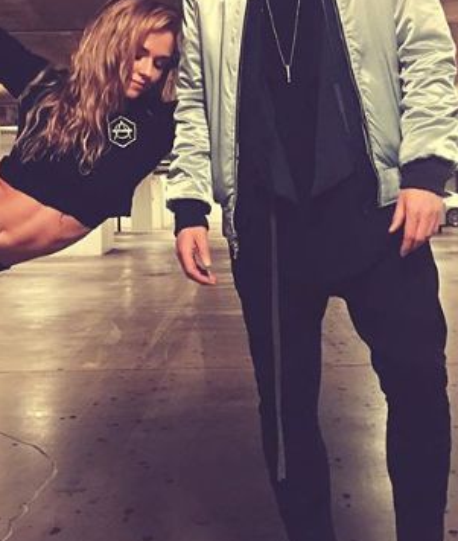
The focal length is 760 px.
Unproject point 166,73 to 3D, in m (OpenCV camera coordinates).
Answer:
(-0.14, -0.46, 1.74)

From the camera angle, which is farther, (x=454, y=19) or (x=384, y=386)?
(x=454, y=19)

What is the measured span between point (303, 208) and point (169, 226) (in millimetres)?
34796

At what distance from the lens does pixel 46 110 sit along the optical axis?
1648mm

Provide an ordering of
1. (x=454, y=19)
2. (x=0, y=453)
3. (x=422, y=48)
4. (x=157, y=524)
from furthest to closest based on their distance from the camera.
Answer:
(x=454, y=19) → (x=0, y=453) → (x=157, y=524) → (x=422, y=48)

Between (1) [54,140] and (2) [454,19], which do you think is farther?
(2) [454,19]

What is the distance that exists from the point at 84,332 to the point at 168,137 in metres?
4.33

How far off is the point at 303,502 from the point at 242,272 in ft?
1.61

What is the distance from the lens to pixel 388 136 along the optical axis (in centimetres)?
152

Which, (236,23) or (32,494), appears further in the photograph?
(32,494)

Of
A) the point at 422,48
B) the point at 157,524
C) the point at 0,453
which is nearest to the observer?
the point at 422,48

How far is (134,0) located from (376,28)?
0.53 metres

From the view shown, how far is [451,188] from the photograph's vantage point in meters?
28.7

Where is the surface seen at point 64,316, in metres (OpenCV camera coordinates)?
(-1.49, 0.41, 6.91)

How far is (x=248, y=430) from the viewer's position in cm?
329

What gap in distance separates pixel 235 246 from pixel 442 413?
55cm

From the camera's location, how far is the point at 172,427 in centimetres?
336

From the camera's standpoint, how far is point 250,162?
1.59m

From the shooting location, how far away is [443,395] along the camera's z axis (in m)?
1.65

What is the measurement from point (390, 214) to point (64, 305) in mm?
6447

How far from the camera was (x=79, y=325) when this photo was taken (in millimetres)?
6319

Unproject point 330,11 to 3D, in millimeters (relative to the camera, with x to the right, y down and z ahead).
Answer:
(207, -523, 1519)

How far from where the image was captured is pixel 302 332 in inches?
63.7
